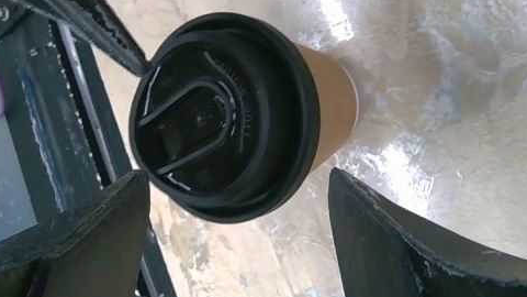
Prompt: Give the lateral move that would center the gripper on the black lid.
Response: Approximately 0.4 inches to the left.

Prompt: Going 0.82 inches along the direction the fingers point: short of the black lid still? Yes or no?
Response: Yes

